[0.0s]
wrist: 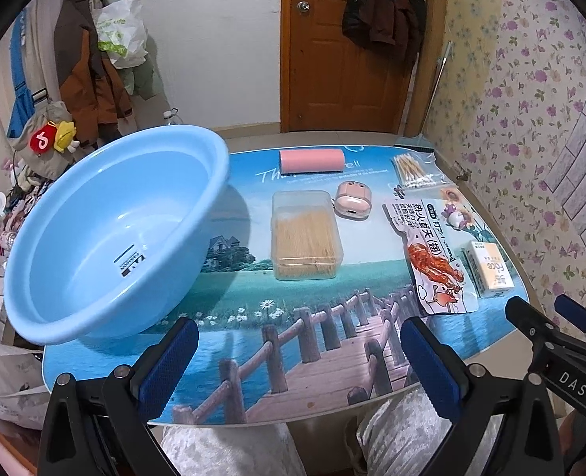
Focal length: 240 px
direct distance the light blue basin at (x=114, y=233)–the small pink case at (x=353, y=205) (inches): 11.3
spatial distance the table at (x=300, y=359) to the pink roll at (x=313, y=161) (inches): 9.5
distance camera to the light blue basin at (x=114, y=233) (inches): 9.6
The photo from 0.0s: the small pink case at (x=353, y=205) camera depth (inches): 9.9
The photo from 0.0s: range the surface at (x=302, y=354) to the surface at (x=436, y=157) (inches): 63.9
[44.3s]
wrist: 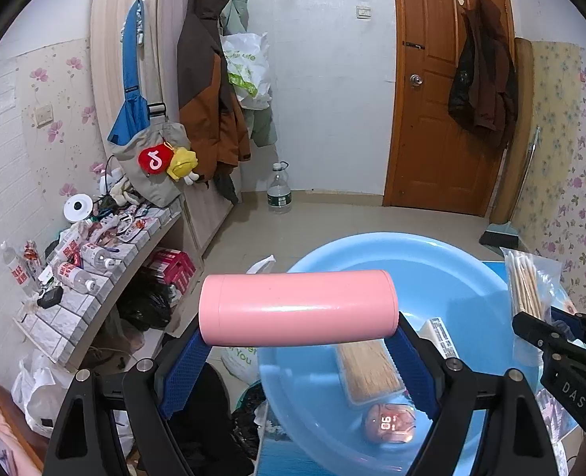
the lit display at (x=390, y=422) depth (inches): 6.1
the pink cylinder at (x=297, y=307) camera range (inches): 3.6
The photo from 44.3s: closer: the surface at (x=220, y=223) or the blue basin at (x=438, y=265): blue basin at (x=438, y=265)
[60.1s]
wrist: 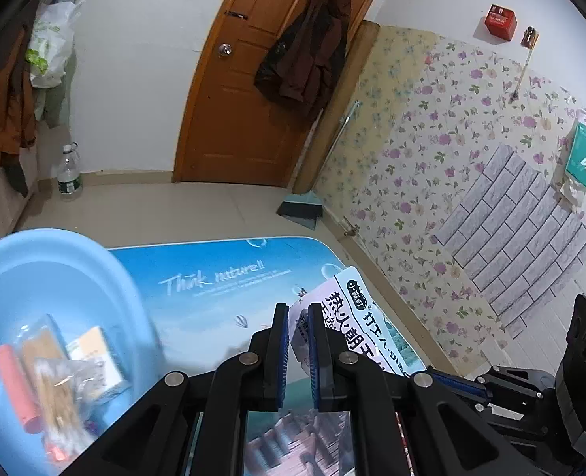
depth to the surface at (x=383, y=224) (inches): 52.5
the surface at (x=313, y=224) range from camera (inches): 64.3
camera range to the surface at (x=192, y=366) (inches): 8.1
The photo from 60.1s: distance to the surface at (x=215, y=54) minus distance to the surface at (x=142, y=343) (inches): 35.5
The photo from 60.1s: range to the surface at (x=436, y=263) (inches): 41.6
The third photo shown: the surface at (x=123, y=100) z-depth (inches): 37.0
